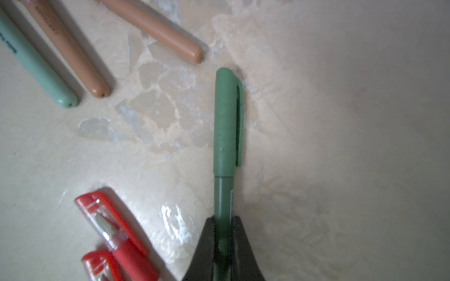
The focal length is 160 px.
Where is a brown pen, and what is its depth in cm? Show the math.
Position in the image: (46, 18)
Opposite edges: (59, 51), (74, 40)
Apparent size = sqrt((74 - 59)^2 + (51 - 40)^2) = 19 px
Real size ≈ 1.1 cm
Distance from the camera = focal length * real size / apparent size = 160 * 1.1 / 19 = 9.3 cm
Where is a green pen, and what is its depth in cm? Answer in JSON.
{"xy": [228, 103], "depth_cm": 8.9}
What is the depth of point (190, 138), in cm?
10.1
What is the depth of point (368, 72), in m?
0.10
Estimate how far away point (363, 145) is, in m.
0.10
